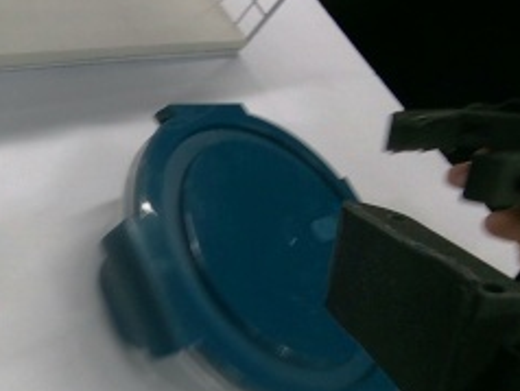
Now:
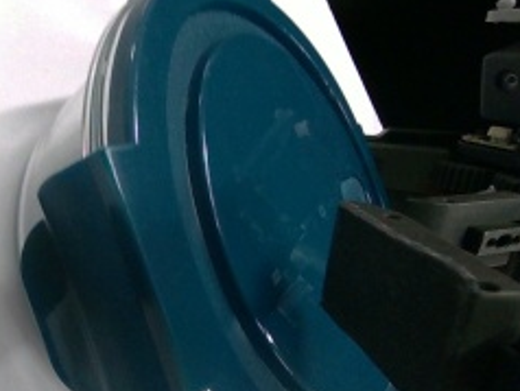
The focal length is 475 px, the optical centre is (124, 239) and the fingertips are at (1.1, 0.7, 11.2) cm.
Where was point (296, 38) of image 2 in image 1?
[272, 130]
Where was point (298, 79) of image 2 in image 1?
[278, 159]
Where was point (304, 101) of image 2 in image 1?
[283, 172]
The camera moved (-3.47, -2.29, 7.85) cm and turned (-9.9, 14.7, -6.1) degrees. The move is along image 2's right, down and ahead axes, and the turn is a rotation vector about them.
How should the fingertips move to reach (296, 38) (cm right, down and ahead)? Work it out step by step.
Same point in image 1: (272, 130)
Lens distortion: small
Corrected for the turn = (272, 130) rotated by (9.9, -14.7, 6.1) degrees = (165, 57)
Parallax in x = 165 - 296 = -131 px
Pixels from centre = 165 - 124 = 41 px
Depth = (focal length * move right - pixels from centre * move ahead) / parallax = (475 * (-3.47) - 41 * 7.85) / (-131) = (-1648.25 - 321.85) / (-131) = -1970.1 / (-131) = 15.0 cm
Right of the camera = (x - centre x) * depth / focal length = (296 - 124) * 15.0 / 475 = 5.4 cm
Down from the camera = (y - centre y) * depth / focal length = (38 - 239) * 15.0 / 475 = -6.3 cm
Offset = (right, down, depth) - fingertips = (5.4, -6.3, 15.0) - (1.1, 0.7, 11.2) = (4.3, -7.0, 3.8) cm
Is that point where the fingertips would close? no
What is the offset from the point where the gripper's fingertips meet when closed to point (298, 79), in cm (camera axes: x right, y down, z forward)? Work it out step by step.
Same point in image 1: (278, 159)
Lens distortion: small
Corrected for the turn = (278, 159) rotated by (9.9, -14.7, 6.1) degrees = (166, 88)
Parallax in x = 166 - 298 = -132 px
Pixels from centre = 166 - 124 = 42 px
Depth = (focal length * move right - pixels from centre * move ahead) / parallax = (475 * (-3.47) - 42 * 7.85) / (-132) = (-1648.25 - 329.7) / (-132) = -1977.95 / (-132) = 15.0 cm
Right of the camera = (x - centre x) * depth / focal length = (298 - 124) * 15.0 / 475 = 5.5 cm
Down from the camera = (y - centre y) * depth / focal length = (79 - 239) * 15.0 / 475 = -5.1 cm
Offset = (right, down, depth) - fingertips = (5.5, -5.1, 15.0) - (1.1, 0.7, 11.2) = (4.4, -5.8, 3.8) cm
Is that point where the fingertips would close? no
